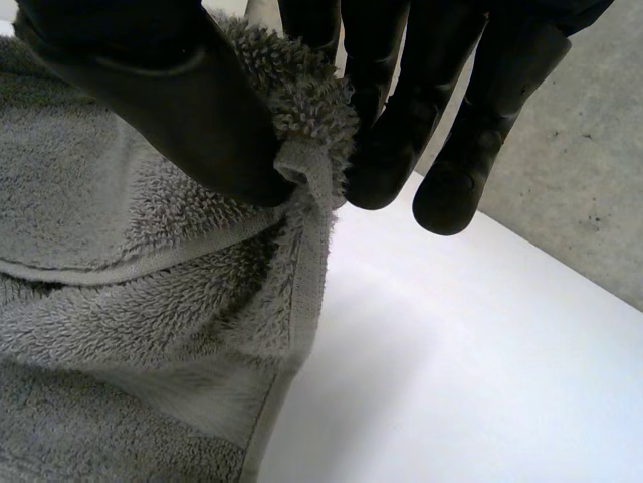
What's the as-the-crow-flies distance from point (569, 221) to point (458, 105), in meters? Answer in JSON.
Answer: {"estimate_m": 0.24}
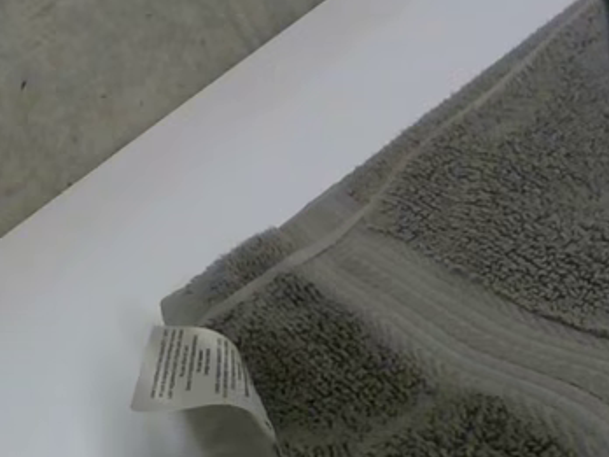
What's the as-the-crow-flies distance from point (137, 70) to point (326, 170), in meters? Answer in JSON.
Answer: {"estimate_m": 0.30}
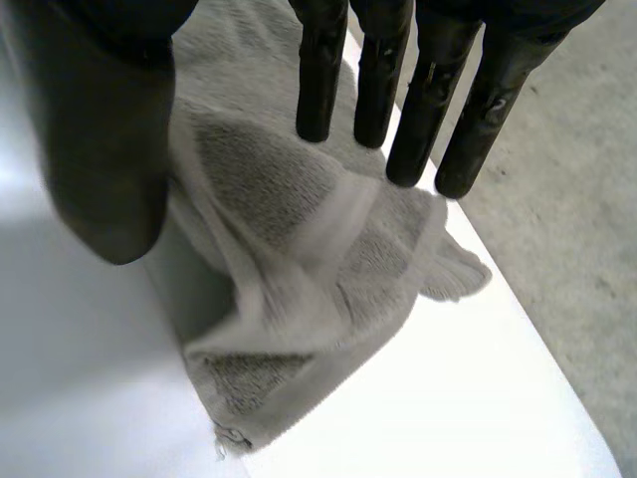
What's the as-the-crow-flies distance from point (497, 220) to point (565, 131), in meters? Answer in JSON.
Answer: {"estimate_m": 0.15}
